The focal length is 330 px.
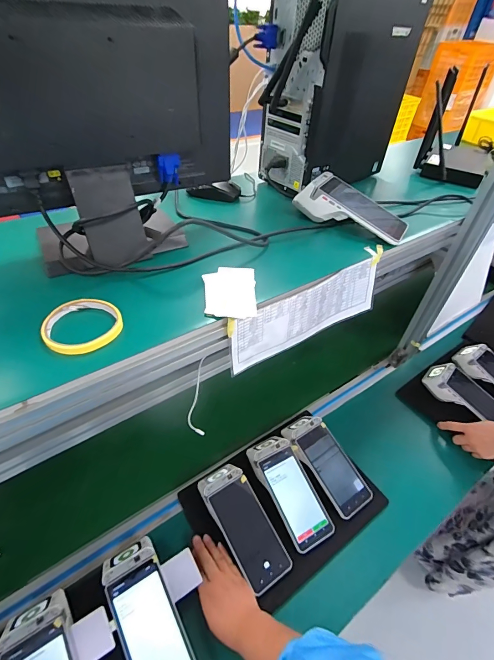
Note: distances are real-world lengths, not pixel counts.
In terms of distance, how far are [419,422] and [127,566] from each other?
69.2 cm

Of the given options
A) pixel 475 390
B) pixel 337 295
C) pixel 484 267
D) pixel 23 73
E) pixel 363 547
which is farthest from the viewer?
pixel 484 267

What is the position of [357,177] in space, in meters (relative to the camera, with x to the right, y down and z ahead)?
(0.259, -0.358, 0.788)

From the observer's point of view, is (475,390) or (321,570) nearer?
(321,570)

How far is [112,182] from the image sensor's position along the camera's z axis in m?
0.474

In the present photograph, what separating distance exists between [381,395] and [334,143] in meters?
0.611

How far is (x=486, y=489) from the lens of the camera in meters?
1.170

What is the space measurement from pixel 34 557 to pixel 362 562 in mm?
603

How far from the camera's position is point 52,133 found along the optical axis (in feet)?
1.518

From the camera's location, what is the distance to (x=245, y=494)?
624 mm

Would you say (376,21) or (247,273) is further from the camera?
(376,21)

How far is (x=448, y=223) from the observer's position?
0.662 meters

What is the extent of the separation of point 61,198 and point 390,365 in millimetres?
865

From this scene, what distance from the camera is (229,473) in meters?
0.640

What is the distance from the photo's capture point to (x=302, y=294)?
492 millimetres

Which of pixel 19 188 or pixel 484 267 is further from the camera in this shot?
pixel 484 267

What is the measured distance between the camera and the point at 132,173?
1.683 ft

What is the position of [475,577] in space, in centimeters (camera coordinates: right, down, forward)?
(70.6, 76.5, 103.4)

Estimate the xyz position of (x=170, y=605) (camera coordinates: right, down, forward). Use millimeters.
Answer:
(-118, 426, 517)

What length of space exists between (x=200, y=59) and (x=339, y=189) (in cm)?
30.1

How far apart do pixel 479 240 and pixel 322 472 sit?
56.9cm

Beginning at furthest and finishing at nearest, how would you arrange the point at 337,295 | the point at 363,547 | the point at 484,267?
the point at 484,267 → the point at 363,547 → the point at 337,295

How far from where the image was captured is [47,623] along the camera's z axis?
18.70 inches
